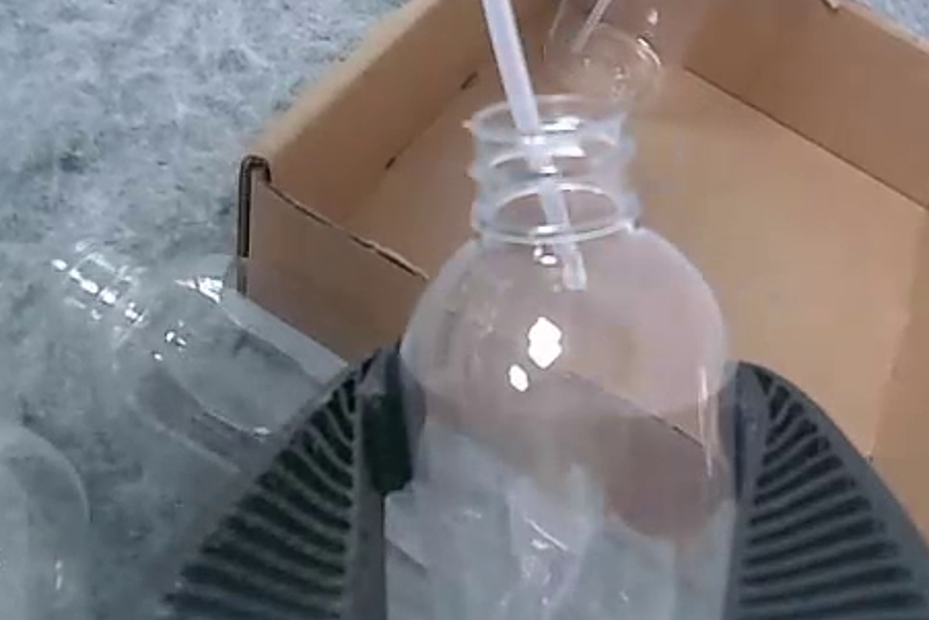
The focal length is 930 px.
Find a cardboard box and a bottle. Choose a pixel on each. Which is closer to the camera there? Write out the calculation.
Cardboard box: pixel (847, 178), depth ~ 33.2 cm
Bottle: pixel (567, 367), depth ~ 12.1 cm
Compare the depths: 12.1 < 33.2
Answer: bottle
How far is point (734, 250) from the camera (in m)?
0.298
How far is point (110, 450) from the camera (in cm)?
19.4
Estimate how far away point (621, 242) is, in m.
0.128
